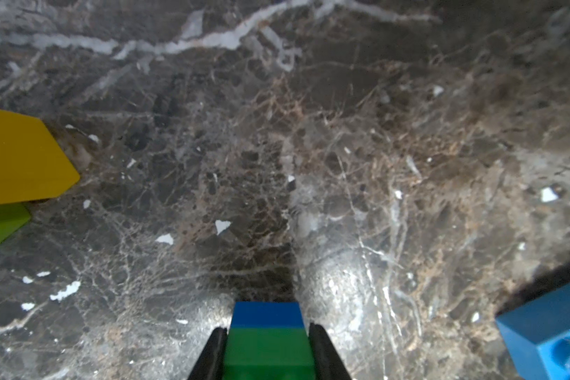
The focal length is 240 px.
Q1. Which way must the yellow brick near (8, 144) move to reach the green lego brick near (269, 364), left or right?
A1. right

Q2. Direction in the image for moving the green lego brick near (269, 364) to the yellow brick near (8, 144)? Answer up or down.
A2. up

